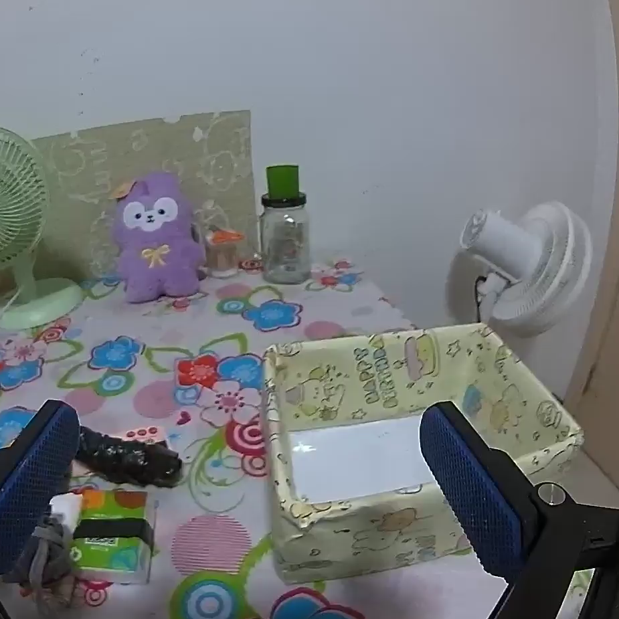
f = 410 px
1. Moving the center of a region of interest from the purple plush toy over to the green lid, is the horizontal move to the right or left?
right
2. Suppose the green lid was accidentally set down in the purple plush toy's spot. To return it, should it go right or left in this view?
right
